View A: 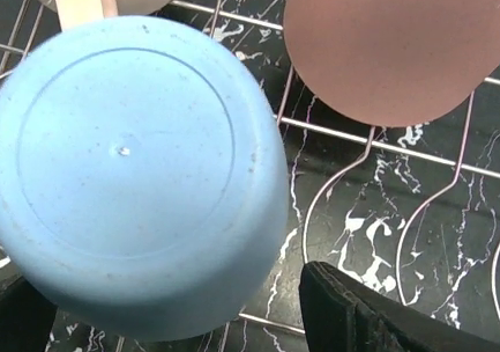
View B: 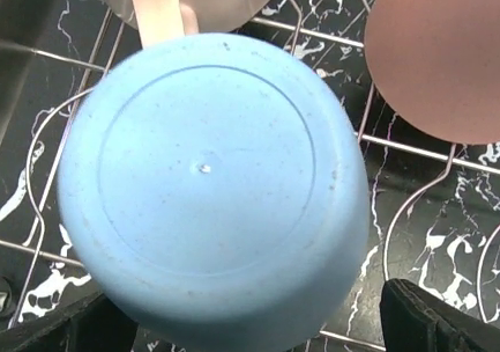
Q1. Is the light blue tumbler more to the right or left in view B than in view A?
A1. right

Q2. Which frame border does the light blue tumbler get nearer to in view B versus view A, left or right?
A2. right

